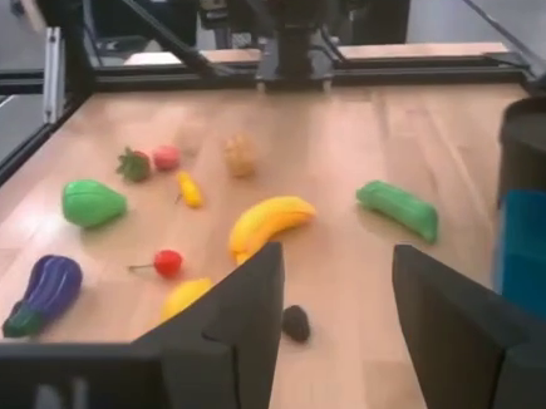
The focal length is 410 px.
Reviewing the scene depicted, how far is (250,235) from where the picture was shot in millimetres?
379

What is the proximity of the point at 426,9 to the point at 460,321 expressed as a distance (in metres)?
4.09

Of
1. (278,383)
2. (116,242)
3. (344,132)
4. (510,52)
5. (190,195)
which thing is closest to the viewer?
(278,383)

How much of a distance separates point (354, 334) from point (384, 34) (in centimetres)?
237.2

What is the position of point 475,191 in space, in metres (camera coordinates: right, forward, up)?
(0.225, 0.438, 0.015)

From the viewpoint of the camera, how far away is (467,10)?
3.44 meters

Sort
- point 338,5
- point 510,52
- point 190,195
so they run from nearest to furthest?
point 338,5, point 190,195, point 510,52

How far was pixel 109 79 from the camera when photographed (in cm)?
71.8

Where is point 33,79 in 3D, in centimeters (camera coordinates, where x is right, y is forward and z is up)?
(-41.7, 73.5, 21.8)

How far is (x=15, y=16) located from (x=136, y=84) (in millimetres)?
4133

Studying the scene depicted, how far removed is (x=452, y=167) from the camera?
47.6cm

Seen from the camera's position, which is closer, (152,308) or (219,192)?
(152,308)

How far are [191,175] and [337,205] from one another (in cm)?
18.5

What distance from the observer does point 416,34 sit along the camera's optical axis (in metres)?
3.08

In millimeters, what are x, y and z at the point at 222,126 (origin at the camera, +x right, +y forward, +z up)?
(-72, 598, 114)

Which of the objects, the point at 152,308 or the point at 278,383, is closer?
the point at 278,383

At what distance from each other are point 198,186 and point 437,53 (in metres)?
0.52

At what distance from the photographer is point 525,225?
1.120ft

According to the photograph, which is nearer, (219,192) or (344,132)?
(219,192)

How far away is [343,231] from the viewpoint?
41.0 cm

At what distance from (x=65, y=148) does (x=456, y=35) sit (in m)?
3.18

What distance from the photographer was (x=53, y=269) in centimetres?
35.5

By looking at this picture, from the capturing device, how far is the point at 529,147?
321 mm
